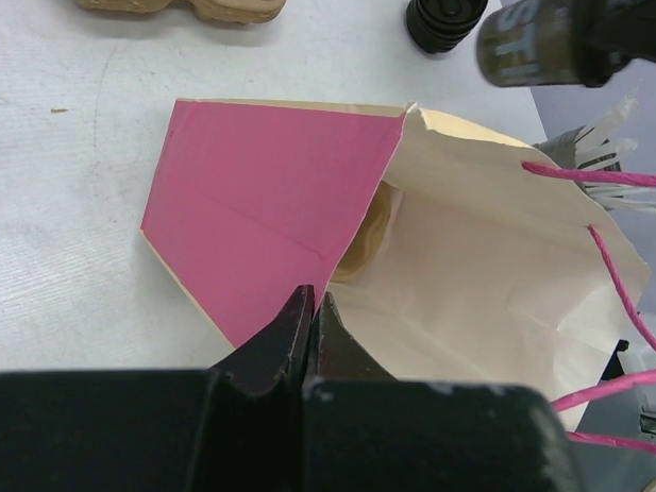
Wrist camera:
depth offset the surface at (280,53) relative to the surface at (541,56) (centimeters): 15.0
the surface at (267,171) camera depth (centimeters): 17.9
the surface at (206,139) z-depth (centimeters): 24.4
